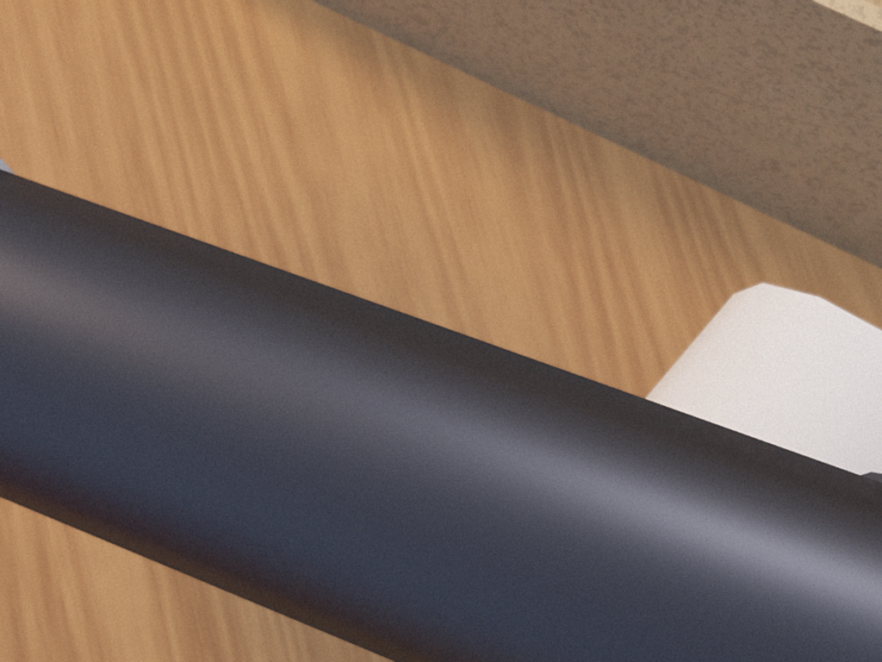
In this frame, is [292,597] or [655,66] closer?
[292,597]

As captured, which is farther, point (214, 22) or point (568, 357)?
point (214, 22)

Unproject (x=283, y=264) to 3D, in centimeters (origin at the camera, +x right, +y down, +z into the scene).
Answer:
(-6.5, -2.8, 63.0)

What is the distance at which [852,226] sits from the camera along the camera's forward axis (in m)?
0.604

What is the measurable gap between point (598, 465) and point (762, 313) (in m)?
0.109

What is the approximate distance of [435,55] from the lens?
0.650 metres

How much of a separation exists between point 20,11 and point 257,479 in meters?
0.395

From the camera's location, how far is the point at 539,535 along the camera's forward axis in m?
0.319

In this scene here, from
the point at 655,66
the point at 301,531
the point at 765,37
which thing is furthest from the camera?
the point at 655,66

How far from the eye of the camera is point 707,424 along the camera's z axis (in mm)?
341

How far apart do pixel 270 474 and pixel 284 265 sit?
0.993ft

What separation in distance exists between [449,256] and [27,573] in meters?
0.210

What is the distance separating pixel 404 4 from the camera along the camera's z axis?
61.9 centimetres

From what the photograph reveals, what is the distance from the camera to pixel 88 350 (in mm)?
346

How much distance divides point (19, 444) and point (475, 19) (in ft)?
1.012

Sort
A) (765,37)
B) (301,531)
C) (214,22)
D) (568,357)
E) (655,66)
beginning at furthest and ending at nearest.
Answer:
(214,22) → (568,357) → (655,66) → (765,37) → (301,531)

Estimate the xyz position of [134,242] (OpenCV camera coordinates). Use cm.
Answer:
(-7.3, -2.1, 36.5)

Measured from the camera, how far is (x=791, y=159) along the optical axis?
22.74 inches

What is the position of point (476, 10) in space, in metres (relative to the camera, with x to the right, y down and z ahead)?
(0.014, -0.124, 0.592)

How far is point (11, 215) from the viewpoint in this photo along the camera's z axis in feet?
1.203

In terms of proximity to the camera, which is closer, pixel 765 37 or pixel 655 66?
pixel 765 37

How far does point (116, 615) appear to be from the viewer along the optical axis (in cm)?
59.3

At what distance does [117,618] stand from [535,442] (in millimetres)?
315
